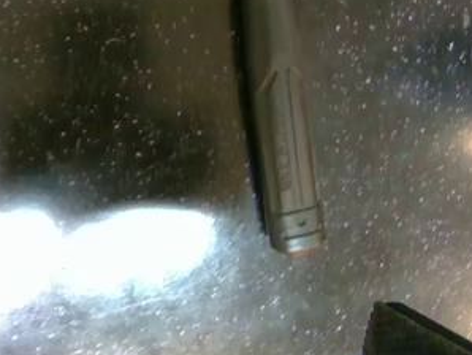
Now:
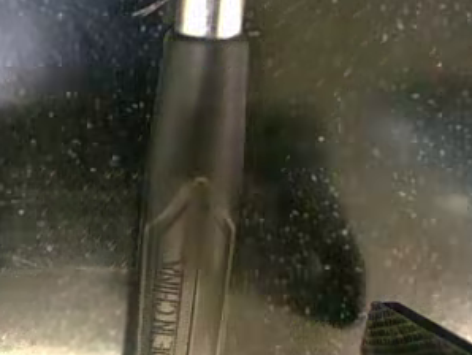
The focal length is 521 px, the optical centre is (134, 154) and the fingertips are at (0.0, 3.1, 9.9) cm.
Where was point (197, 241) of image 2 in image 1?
[287, 91]
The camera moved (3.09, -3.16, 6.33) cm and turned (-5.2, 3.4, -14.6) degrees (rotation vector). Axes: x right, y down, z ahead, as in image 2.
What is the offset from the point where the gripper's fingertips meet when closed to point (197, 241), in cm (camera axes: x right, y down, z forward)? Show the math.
In image 1: (287, 91)
Lens distortion: small
Corrected for the turn = (287, 91) rotated by (5.2, -3.4, 14.6) degrees = (273, 81)
Disparity in y = 81 - 241 = -160 px
Pixels from centre = 81 - 154 = -73 px
Depth = (focal length * move down - pixels from centre * move ahead) / disparity = (521 * (-3.16) - (-73) * 6.33) / (-160) = (-1646.36 - (-462.09)) / (-160) = -1184.27 / (-160) = 7.4 cm
Right of the camera = (x - centre x) * depth / focal length = (197 - 134) * 7.4 / 521 = 0.9 cm
Down from the camera = (y - centre y) * depth / focal length = (241 - 154) * 7.4 / 521 = 1.2 cm
From the fingertips = (right, down, depth) - fingertips = (0.9, 1.2, 7.4) - (0.0, 3.1, 9.9) = (0.9, -1.9, -2.5) cm
Is that point where the fingertips would close? no
